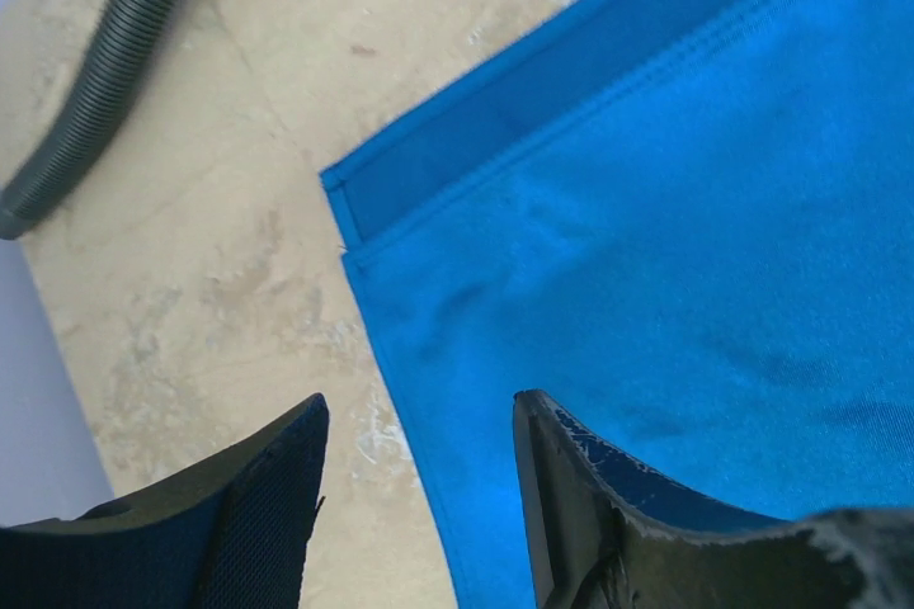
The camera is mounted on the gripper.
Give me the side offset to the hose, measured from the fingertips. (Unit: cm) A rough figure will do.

It comes to 18 centimetres to the left.

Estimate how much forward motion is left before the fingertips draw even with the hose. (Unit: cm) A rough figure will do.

18 centimetres ahead.

